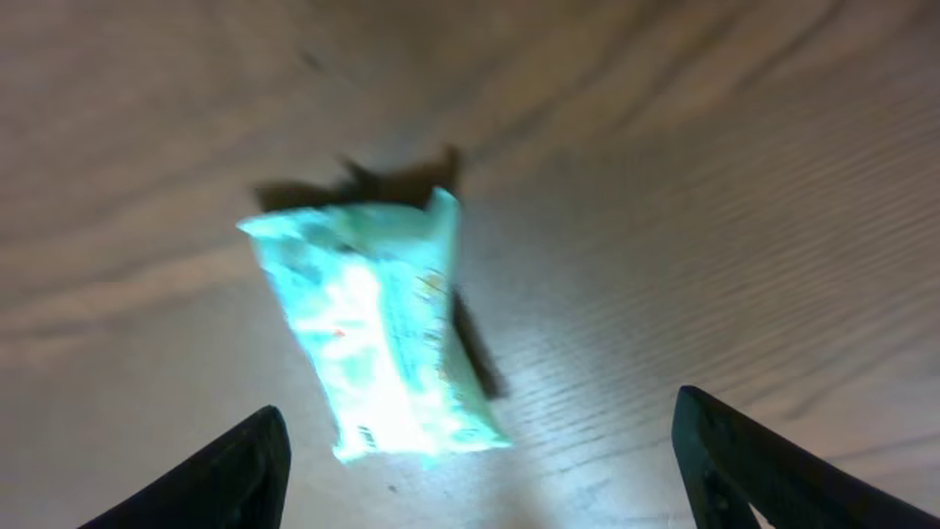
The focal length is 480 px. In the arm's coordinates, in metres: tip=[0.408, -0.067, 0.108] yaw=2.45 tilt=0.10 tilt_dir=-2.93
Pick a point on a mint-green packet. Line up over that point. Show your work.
Mint-green packet: pixel (375, 331)
Going straight down, the gripper lands at: (452, 274)
Offset right in the picture: about -0.030 m
Offset up in the picture: about -0.022 m
Picture right, in the arm's axes = (cos(yaw), sin(yaw)) = (cos(2.45), sin(2.45)) = (-0.770, 0.638)
Picture up, in the arm's axes = (-sin(yaw), cos(yaw)) = (-0.638, -0.770)
Move = offset right * picture right + offset up * picture up = -0.030 * (-0.770, 0.638) + (-0.022) * (-0.638, -0.770) = (0.037, -0.002) m
Goal = tip + move = (0.408, -0.067) + (0.037, -0.002) = (0.445, -0.069) m
Length of the move = sqrt(0.037^2 + (-0.002)^2) = 0.037 m
Lined up before moving (within 0.02 m)? 0.037 >= 0.02, so no
